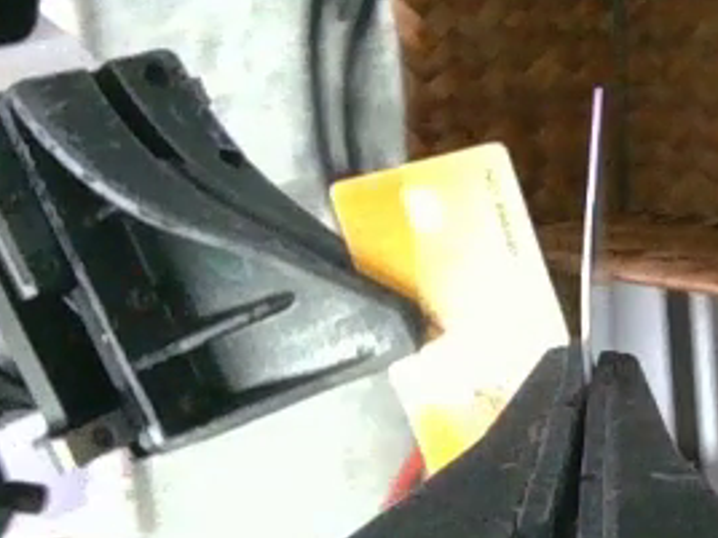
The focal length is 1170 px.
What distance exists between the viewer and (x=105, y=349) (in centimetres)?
31.9

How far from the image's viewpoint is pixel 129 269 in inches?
12.45

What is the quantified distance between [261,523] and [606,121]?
0.416 metres

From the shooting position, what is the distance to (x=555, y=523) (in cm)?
9.0

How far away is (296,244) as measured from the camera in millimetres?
292

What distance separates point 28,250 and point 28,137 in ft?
0.092

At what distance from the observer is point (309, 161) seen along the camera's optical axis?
0.592 meters

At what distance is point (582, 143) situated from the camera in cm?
35.6

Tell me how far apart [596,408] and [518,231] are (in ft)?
0.461

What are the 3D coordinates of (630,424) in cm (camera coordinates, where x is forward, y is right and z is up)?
(11.0, 2.6, -1.5)

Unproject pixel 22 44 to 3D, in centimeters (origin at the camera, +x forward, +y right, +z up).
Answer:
(34.8, -8.9, 6.2)

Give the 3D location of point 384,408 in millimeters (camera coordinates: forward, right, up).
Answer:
(546, 14, -63)

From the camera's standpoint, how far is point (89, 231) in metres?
0.313

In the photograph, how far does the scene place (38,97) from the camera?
314mm

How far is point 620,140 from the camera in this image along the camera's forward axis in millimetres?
361
